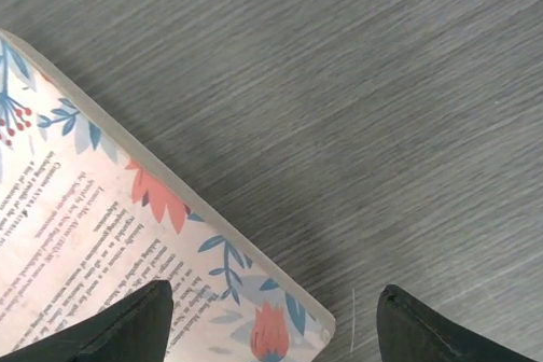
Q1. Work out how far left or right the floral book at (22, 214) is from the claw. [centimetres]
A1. Roughly 10.5 centimetres to the left for the floral book at (22, 214).

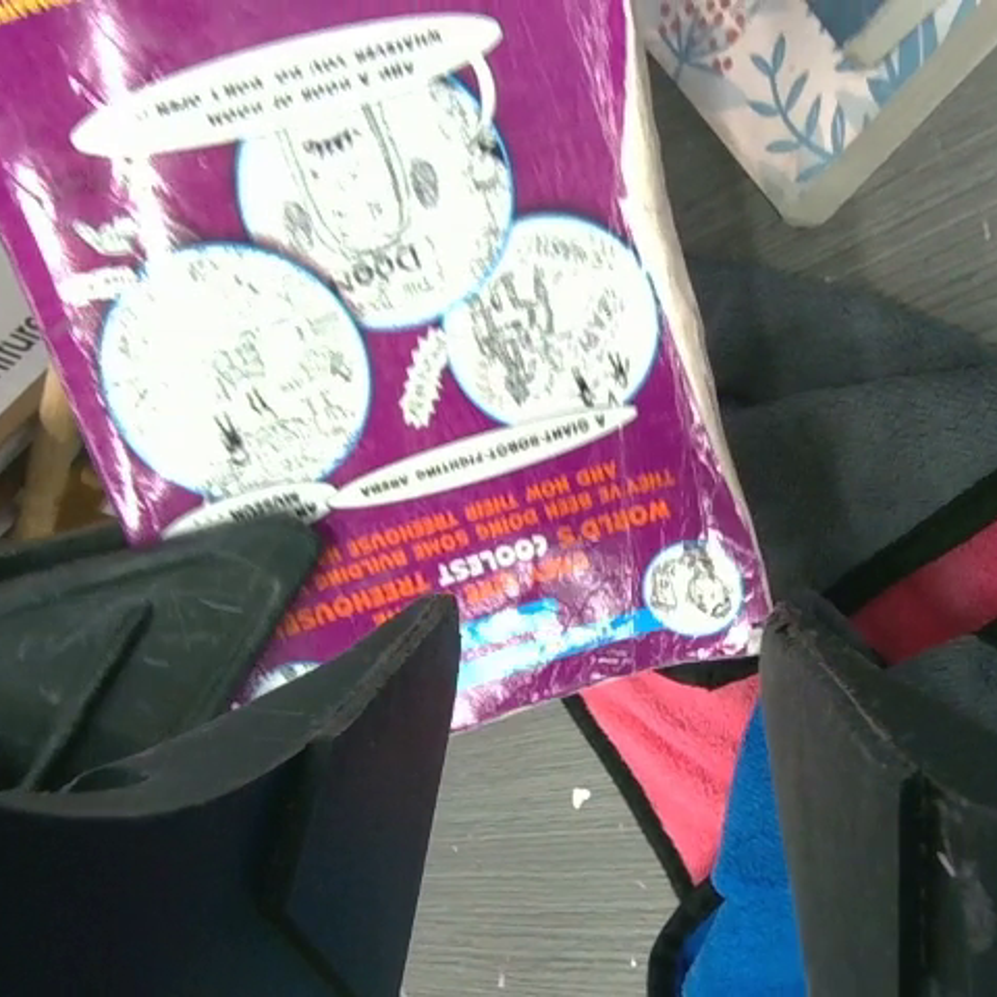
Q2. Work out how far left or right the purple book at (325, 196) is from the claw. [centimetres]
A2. Roughly 5.2 centimetres to the left for the purple book at (325, 196).

